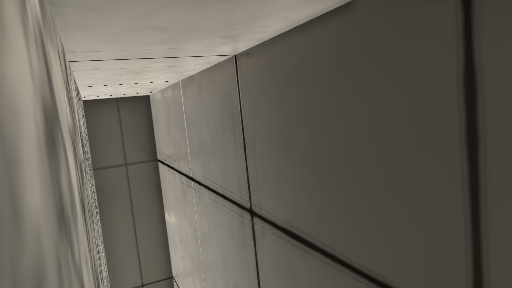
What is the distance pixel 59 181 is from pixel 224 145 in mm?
272

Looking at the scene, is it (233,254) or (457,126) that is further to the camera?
(233,254)

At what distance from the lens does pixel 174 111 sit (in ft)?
1.758

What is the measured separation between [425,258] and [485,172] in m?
0.046

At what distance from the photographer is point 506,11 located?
0.348ft

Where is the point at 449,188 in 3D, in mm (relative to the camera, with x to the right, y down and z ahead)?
(68, 16, 131)

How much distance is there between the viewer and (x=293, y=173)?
0.235 metres

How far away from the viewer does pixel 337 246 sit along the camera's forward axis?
0.657ft

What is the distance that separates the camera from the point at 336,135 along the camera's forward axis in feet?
0.617

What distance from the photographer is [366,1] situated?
156 mm

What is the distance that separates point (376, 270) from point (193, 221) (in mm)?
376

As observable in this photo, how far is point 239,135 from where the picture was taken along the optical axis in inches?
12.28

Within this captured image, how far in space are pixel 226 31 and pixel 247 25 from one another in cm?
1.5

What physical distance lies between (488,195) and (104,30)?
17.0 cm

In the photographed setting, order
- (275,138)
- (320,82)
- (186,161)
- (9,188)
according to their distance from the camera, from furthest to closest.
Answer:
(186,161) → (275,138) → (320,82) → (9,188)

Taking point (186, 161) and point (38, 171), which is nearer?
point (38, 171)

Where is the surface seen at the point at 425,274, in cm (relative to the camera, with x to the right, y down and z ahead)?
(6.7, 5.2, 14.7)

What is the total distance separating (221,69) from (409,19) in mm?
213

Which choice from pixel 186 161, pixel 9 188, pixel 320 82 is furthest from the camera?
pixel 186 161

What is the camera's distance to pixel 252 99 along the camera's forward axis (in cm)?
27.7

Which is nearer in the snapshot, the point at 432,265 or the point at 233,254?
the point at 432,265

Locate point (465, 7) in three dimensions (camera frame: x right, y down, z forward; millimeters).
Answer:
(66, -43, 117)

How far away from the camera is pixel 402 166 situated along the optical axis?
0.492ft
